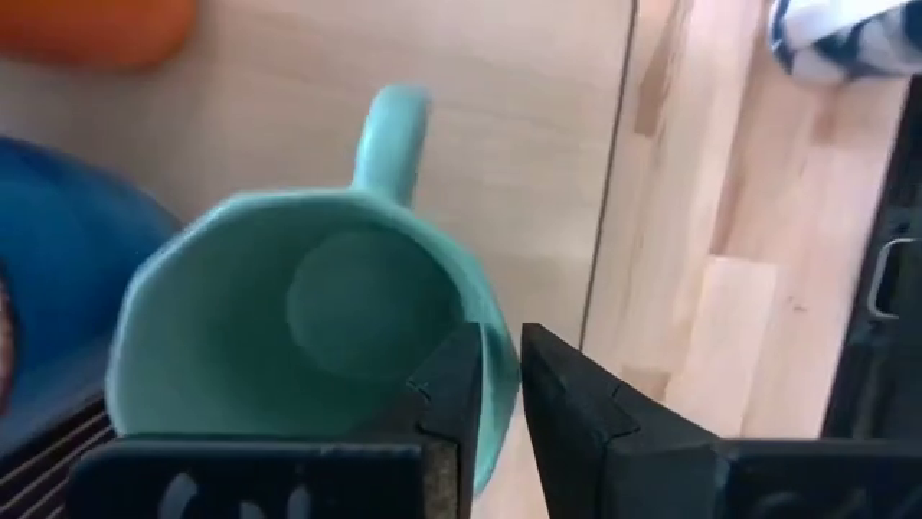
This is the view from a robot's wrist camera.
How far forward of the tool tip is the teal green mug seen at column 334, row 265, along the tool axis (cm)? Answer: 5.5 centimeters.
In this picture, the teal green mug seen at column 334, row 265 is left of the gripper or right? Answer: Left.
